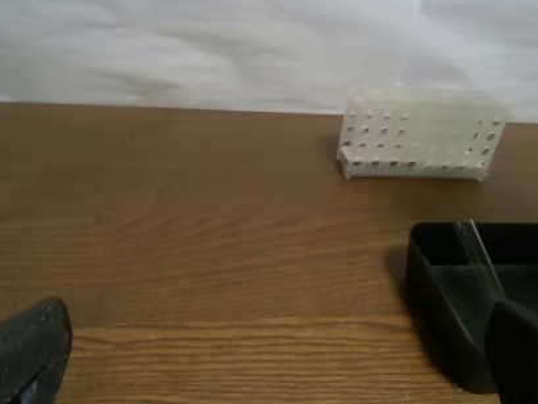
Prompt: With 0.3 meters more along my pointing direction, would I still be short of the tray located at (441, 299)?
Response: No.

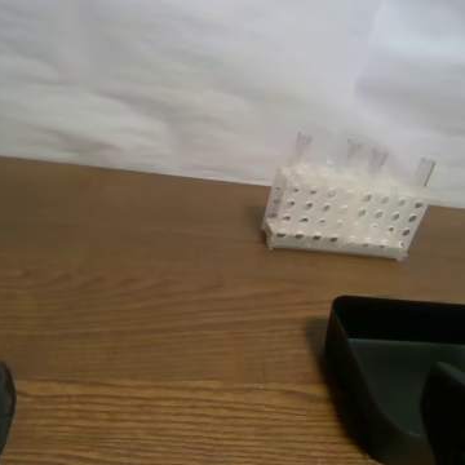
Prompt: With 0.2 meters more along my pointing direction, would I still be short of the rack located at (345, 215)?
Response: Yes.

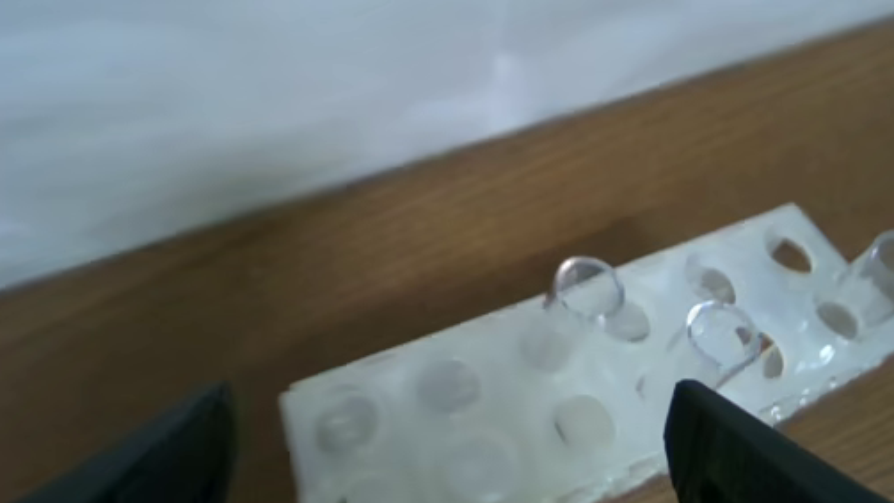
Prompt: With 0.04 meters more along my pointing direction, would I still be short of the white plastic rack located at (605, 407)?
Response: Yes.

